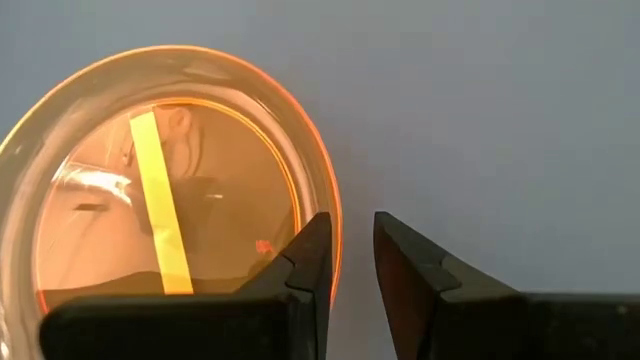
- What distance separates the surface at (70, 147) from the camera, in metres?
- 0.137 m
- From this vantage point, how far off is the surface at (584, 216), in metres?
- 0.111 m
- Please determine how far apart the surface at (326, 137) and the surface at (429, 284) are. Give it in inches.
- 3.2 in
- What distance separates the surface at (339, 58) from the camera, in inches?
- 5.4 in
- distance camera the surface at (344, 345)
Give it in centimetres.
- 11.9 cm
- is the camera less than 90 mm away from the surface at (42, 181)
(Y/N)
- N
